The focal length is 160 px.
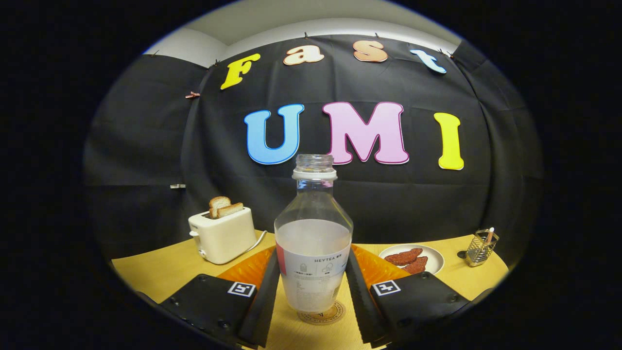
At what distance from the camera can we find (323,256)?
93mm

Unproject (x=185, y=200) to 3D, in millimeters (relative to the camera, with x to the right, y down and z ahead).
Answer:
(-931, 158, 851)

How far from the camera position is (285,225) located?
0.103 m

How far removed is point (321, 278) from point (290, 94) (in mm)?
801

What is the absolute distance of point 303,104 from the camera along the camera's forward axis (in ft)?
2.107

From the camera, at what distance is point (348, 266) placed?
111 millimetres

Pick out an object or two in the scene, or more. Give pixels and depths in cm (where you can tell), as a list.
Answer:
- orange ribbed mat [246, 270]: 8.9 cm
- white plate [434, 259]: 30.0 cm
- small wire holder [480, 248]
- round cork coaster [321, 315]
- wooden table [155, 272]
- cream toaster [224, 236]: 37.9 cm

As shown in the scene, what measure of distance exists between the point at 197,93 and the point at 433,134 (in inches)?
60.60

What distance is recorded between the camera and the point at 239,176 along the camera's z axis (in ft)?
2.459

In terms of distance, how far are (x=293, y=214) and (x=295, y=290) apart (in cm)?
8.2

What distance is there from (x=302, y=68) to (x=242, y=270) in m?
0.919

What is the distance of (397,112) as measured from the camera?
0.547 metres

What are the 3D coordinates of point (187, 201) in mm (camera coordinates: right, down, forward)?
(-899, 164, 848)

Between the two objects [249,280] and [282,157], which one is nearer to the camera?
[249,280]

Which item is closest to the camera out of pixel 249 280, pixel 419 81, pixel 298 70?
pixel 249 280

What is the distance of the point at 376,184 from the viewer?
59.5 centimetres

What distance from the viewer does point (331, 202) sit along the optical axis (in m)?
0.110

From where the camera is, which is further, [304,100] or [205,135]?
[205,135]
